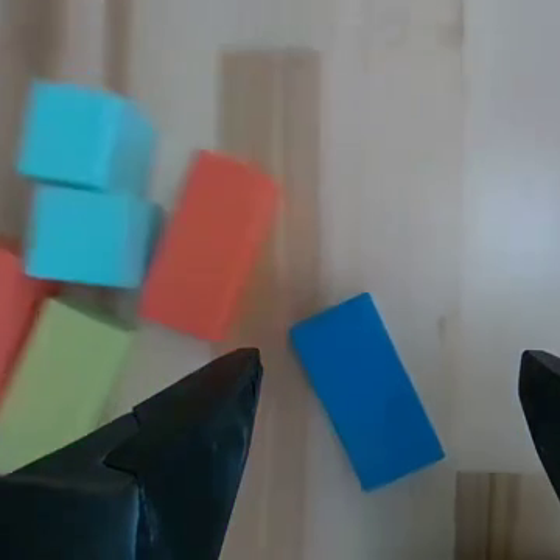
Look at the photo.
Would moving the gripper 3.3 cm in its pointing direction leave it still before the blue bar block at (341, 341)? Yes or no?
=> Yes
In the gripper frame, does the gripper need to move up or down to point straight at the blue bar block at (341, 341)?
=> Down
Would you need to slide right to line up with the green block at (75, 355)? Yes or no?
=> No
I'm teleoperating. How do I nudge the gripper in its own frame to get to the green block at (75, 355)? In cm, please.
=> Left 10.0 cm; down 2.6 cm; forward 5.3 cm
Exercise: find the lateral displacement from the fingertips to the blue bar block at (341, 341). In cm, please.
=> Left 1.1 cm
